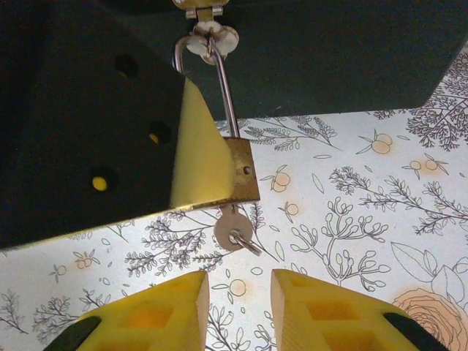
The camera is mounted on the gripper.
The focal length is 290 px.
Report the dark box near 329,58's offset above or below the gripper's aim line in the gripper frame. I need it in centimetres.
6.4 up
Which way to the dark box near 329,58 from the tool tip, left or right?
right
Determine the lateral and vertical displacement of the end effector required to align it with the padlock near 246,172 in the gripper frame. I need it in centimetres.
0.3 right, then 2.5 up
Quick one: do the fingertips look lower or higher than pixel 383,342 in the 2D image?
higher
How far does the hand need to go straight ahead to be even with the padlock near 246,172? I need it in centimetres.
3.3
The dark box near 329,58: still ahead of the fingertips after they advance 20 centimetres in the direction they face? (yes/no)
no
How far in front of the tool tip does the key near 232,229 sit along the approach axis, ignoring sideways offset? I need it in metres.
0.021
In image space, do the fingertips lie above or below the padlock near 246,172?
below
